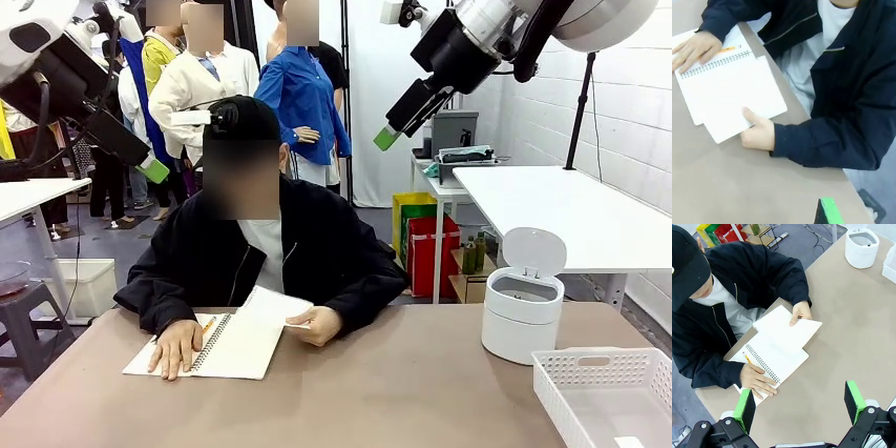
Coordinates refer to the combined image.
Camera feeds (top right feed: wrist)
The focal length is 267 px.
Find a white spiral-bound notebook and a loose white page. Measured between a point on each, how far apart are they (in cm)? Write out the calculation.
White spiral-bound notebook: at (713, 78), depth ~ 65.2 cm
Loose white page: at (738, 103), depth ~ 63.9 cm
Offset across the image ~ 9.4 cm
Depth offset = 65.2 - 63.9 = 1.3 cm
Distance = sqrt(offset across the image**2 + depth offset**2) = sqrt(9.4**2 + 1.3**2) = 9.5 cm
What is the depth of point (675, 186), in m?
0.57
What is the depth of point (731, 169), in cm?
59.2
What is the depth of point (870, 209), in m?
1.44
